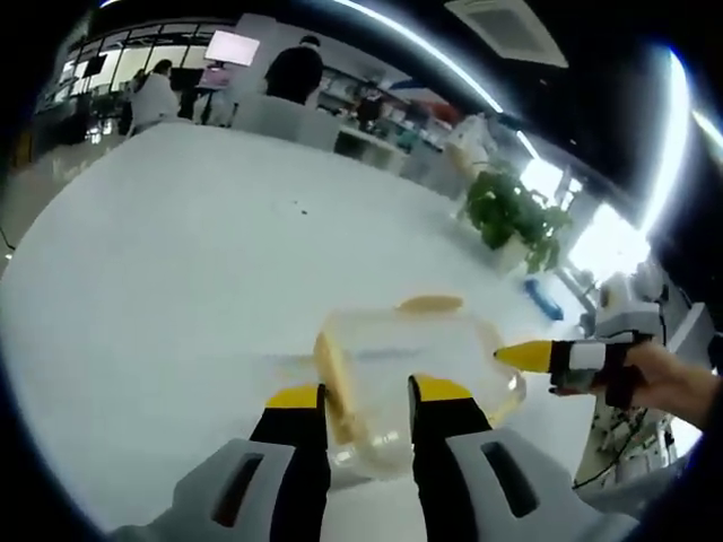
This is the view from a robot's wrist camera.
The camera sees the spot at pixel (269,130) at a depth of 73cm.
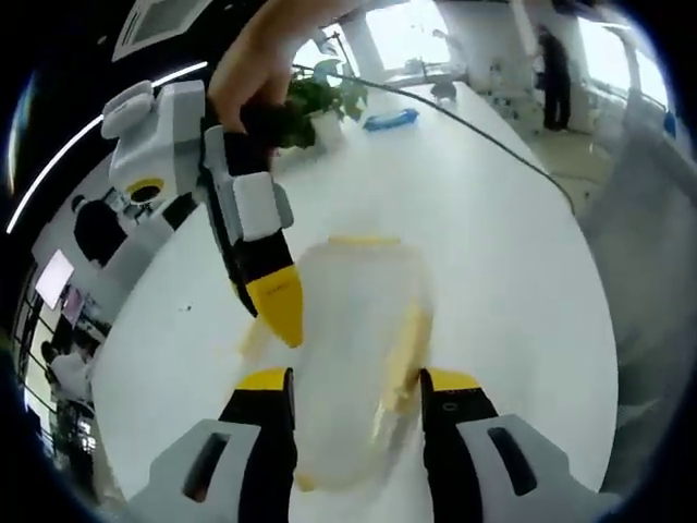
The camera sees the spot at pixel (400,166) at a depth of 41cm.
